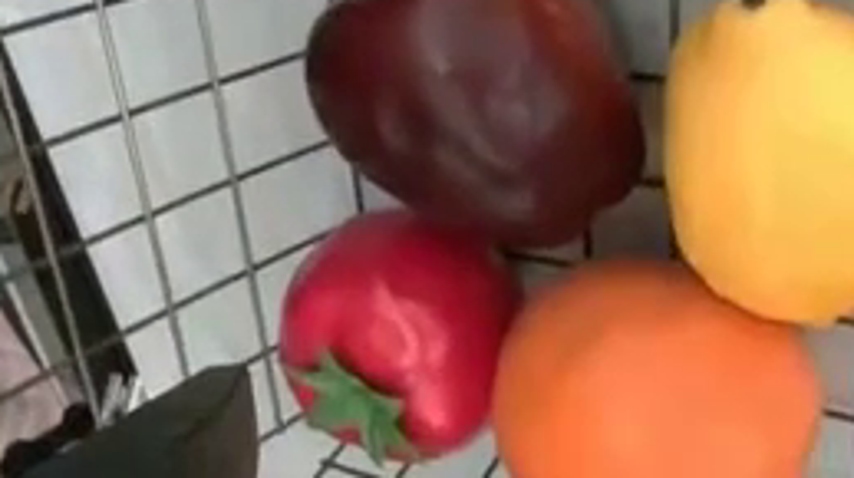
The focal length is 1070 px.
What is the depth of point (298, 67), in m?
0.33
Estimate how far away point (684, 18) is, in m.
0.26
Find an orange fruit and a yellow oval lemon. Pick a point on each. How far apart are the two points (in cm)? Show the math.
Orange fruit: pixel (661, 397), depth ≈ 22.9 cm
Yellow oval lemon: pixel (786, 84), depth ≈ 20.2 cm
Gap across the image ≈ 6.6 cm
Depth gap = 22.9 − 20.2 = 2.7 cm
Straight-line distance = √(gap across the image² + depth gap²) = √(6.6² + 2.7²) = 7.1 cm
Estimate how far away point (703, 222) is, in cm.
22.0
